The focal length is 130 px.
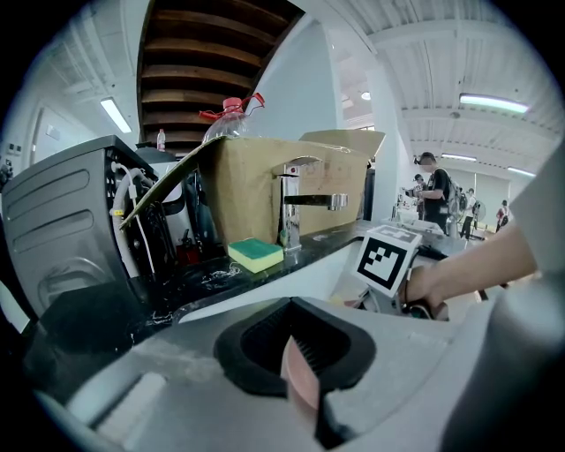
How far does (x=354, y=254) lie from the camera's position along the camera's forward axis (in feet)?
1.139

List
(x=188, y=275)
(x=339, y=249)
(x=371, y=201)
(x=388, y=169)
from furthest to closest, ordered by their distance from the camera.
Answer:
(x=371, y=201) → (x=388, y=169) → (x=339, y=249) → (x=188, y=275)

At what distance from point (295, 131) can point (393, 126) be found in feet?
3.354

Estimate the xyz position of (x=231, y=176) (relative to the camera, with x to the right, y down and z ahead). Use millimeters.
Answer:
(-106, -104, 241)

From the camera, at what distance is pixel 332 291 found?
11.96 inches

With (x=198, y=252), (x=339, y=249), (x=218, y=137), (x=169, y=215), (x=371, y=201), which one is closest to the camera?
(x=218, y=137)

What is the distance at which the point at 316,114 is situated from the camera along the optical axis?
75.0 centimetres

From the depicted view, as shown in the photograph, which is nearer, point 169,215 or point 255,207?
point 255,207

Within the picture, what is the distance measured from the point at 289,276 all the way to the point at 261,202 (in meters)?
0.157

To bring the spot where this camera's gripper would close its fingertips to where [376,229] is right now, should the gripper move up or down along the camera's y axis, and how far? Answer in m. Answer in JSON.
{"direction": "up", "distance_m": 0.052}

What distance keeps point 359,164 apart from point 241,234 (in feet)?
1.531

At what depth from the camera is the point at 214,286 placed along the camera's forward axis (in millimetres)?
157

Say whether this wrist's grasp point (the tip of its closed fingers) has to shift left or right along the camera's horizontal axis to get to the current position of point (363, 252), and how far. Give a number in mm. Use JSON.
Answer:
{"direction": "right", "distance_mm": 94}

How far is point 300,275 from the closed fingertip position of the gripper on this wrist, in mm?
132

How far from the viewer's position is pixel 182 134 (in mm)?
1268

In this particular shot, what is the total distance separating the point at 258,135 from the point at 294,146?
0.204 meters

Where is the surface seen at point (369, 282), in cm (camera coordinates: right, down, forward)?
(10.6, 6.7, 14.7)

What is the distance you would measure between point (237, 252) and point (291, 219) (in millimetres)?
116

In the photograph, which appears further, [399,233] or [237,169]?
[237,169]

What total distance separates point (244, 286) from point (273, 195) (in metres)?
0.184

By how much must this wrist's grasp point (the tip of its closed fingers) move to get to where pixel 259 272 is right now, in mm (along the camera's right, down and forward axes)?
(-47, 12, 83)

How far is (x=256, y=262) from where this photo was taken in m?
0.188

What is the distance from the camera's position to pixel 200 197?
1.109 meters

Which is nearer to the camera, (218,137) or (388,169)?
(218,137)

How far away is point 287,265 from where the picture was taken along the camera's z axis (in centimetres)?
21.6

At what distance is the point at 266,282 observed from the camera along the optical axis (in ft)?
0.603

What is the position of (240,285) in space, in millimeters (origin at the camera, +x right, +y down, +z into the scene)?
(-60, 75, 164)
